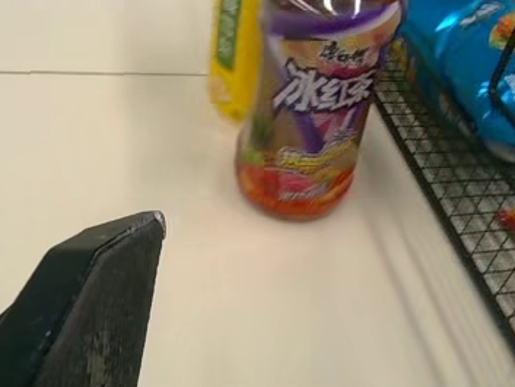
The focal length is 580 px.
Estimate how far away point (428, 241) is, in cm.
29.2
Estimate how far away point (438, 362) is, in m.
0.241
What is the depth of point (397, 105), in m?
0.370
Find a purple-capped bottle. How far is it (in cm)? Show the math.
Position in the image: (320, 44)
Edge pixels: (261, 34), (381, 52)
Apparent size = √((381 - 261)² + (52 - 34)²) = 121 px
Physical size ≈ 4.8 cm
Depth = focal length · physical size / apparent size = 580 · 4.8 / 121 = 23.0 cm
